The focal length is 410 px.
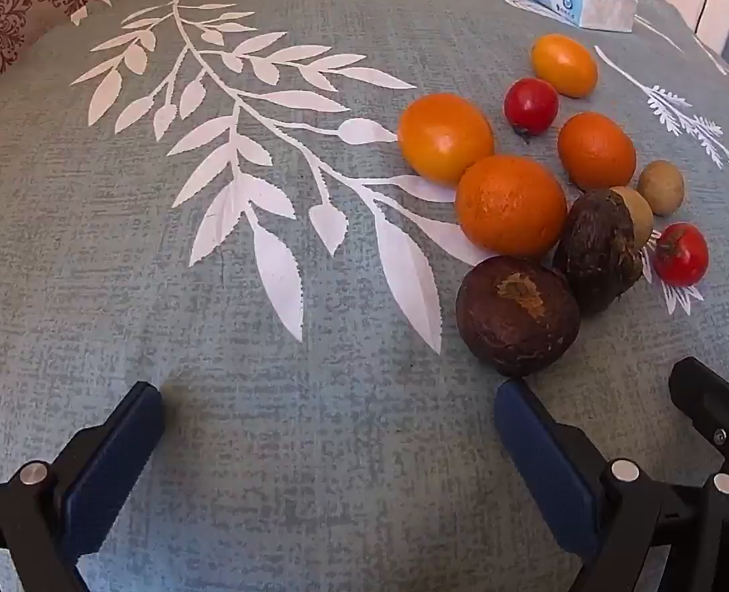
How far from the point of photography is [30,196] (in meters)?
0.143

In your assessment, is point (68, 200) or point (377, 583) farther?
point (68, 200)

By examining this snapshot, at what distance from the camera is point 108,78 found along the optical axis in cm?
19.2

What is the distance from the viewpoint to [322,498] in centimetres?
9.9

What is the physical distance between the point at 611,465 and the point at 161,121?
0.223m

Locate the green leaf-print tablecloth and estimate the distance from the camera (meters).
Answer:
[266, 463], 0.103 meters

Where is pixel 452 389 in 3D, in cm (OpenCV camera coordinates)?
(2.6, 2.8, 11.8)

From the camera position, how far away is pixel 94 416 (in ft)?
0.334

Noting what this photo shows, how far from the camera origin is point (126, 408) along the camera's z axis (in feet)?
0.289

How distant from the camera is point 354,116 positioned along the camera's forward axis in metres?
0.182

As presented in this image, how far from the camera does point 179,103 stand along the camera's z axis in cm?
18.5

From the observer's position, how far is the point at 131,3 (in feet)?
0.863

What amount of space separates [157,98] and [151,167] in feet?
0.197

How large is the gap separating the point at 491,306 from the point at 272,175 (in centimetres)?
10.1

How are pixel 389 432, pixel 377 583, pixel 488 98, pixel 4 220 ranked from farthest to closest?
1. pixel 488 98
2. pixel 4 220
3. pixel 389 432
4. pixel 377 583

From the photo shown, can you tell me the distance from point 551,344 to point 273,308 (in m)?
0.085

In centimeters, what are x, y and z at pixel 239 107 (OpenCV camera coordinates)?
(-6.2, -9.4, 18.5)

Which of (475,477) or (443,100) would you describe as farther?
(443,100)
